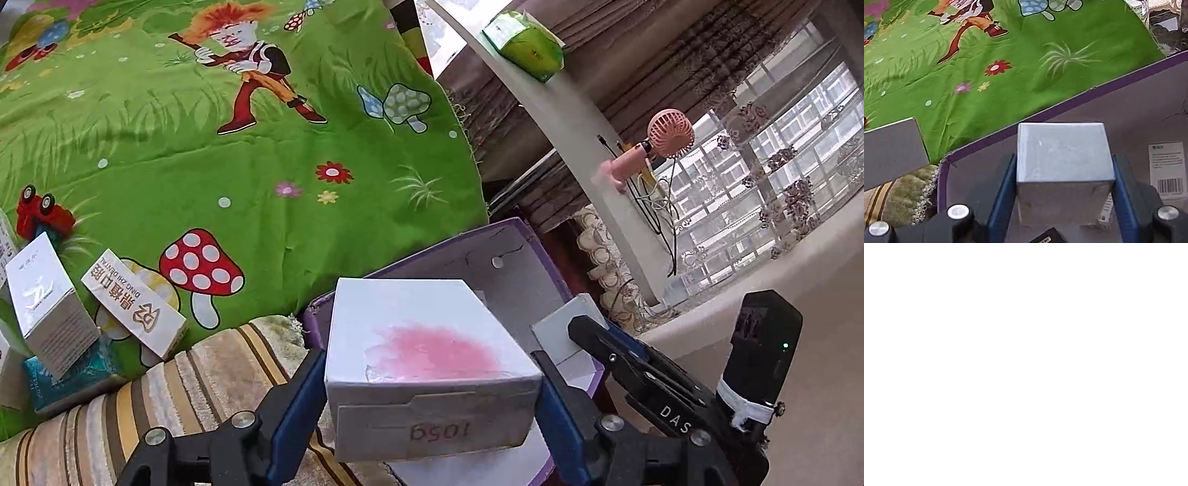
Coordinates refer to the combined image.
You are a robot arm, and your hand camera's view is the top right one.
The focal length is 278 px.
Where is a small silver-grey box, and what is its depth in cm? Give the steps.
Position in the image: (1063, 163)
Opposite edges: (1016, 175), (1114, 174)
Apparent size = sqrt((1114 - 1016)^2 + (175 - 174)^2) = 98 px
Physical size: about 3.9 cm
Depth = focal length * physical size / apparent size = 278 * 3.9 / 98 = 11.1 cm
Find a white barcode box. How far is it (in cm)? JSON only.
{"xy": [1169, 170], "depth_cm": 27.3}
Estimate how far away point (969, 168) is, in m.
0.280
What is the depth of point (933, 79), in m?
0.368
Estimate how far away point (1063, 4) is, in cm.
37.5
